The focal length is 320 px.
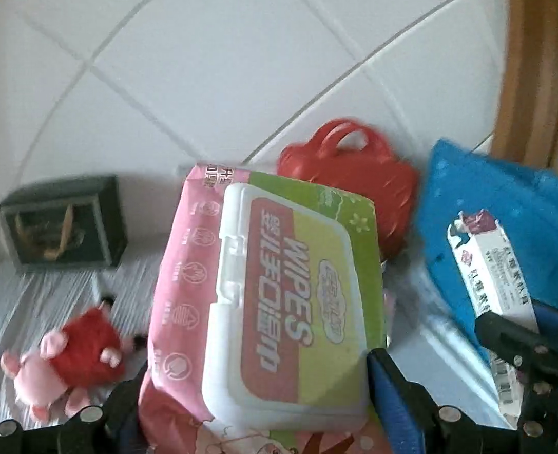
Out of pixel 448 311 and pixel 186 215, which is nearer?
pixel 186 215

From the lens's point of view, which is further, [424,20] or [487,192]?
[424,20]

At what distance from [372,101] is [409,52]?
16.7 centimetres

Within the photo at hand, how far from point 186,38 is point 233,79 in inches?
5.27

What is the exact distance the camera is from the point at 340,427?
8.4cm

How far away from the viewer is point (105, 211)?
0.56 meters

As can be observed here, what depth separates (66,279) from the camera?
555mm

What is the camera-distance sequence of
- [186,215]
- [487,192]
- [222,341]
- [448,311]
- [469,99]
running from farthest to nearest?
[469,99], [448,311], [487,192], [186,215], [222,341]

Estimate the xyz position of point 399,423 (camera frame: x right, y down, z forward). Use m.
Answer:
(0.035, 0.055, 0.074)

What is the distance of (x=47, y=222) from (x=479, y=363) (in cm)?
84.5

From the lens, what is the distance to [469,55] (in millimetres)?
649

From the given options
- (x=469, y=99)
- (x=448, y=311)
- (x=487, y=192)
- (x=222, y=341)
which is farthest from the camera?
(x=469, y=99)

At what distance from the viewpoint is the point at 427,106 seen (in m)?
0.70

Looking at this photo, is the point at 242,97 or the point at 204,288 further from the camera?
the point at 242,97

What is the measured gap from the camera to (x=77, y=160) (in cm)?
58.3

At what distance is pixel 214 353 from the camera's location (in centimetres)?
8.3

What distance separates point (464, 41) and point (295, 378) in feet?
2.99

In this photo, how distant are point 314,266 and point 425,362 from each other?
0.44 metres

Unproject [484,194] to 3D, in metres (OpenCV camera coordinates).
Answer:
(0.321, -0.059, 0.419)

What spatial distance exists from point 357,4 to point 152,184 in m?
0.61

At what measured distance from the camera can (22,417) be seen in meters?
0.27

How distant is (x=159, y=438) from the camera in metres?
0.07

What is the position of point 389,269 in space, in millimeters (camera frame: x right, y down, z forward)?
(239, 89, 652)
